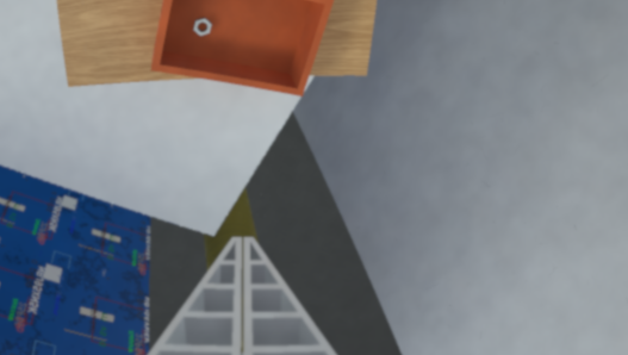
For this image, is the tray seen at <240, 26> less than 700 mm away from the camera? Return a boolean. True
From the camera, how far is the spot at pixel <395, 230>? That's 629 mm.
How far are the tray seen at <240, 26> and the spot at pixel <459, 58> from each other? 363 mm or so.
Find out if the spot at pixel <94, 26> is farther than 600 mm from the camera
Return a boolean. False
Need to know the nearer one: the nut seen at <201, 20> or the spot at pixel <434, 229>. The nut seen at <201, 20>, I think.
